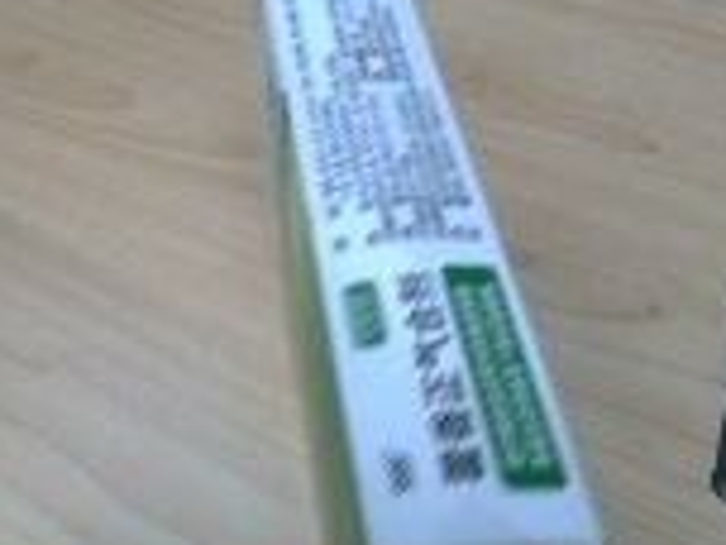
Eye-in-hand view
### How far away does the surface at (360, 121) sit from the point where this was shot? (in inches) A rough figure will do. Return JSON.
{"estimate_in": 7}

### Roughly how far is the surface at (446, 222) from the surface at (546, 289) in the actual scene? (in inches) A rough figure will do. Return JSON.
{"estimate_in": 5}

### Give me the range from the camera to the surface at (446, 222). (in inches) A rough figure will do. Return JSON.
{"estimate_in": 6}

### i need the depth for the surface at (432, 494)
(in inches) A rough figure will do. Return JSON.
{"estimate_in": 5}

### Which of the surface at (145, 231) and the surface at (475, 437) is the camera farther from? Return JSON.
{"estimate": "surface at (145, 231)"}

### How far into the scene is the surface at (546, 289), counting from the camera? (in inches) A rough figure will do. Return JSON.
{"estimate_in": 11}

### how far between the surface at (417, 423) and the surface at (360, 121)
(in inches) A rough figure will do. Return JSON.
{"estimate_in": 2}

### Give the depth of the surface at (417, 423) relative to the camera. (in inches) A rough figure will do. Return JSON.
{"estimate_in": 5}

